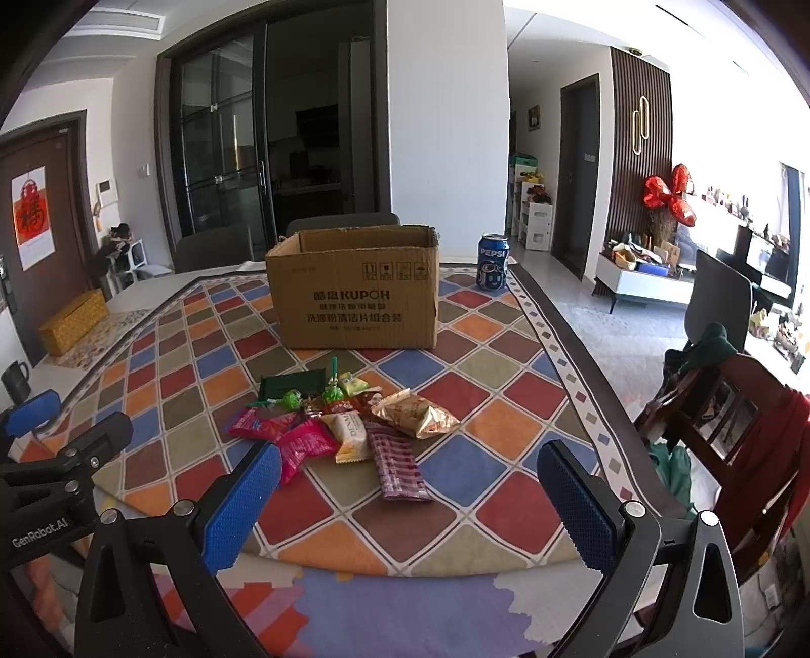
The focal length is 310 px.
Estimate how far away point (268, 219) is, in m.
1.60
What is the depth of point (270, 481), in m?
0.10
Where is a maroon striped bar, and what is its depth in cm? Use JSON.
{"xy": [398, 463], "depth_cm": 27.0}
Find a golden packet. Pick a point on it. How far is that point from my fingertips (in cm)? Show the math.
Where the fingertips would meet: pixel (412, 434), depth ~ 12.9 cm
Golden packet: pixel (415, 413), depth ~ 29.5 cm
Forward = object depth - fingertip depth = 29.5 - 12.9 = 16.6 cm
Right of the fingertips ~ 0.5 cm
Down from the fingertips ~ 2.5 cm
Straight-line distance = sqrt(forward**2 + right**2 + down**2) = sqrt(16.6**2 + 0.5**2 + 2.5**2) = 16.8 cm
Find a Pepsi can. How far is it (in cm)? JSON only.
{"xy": [492, 270], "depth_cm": 59.3}
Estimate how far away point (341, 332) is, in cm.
42.8
